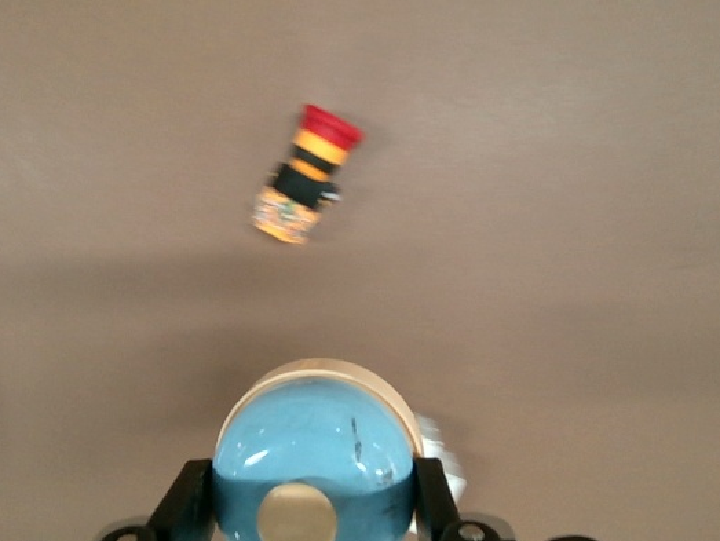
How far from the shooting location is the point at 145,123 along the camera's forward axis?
0.328 metres

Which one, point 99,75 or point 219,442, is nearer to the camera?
point 219,442

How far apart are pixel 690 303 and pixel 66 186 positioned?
1.324ft

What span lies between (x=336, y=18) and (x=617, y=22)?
0.541ft

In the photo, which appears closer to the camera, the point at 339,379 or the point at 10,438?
the point at 339,379

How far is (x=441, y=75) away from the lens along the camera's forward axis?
0.323m

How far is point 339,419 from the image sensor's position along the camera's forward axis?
0.442 feet

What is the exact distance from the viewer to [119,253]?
0.339m

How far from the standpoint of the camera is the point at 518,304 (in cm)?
34.3

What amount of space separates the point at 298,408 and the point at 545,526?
305 millimetres

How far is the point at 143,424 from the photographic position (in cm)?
35.6

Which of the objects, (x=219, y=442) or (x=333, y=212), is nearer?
(x=219, y=442)

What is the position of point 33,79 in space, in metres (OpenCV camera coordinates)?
(-0.201, -0.118, 0.324)

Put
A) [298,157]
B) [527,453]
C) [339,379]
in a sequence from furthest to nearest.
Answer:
[527,453] → [298,157] → [339,379]

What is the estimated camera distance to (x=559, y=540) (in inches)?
4.31

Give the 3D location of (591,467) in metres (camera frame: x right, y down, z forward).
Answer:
(0.156, 0.133, 0.358)

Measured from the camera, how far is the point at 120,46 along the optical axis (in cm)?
32.1

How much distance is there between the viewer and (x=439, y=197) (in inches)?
13.13

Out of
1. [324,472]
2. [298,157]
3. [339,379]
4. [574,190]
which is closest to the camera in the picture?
[324,472]

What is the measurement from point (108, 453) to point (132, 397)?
0.047 meters

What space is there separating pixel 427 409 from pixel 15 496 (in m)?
0.298

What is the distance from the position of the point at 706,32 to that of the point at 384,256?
229mm

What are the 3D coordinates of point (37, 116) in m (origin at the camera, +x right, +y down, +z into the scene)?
(-0.201, -0.096, 0.327)
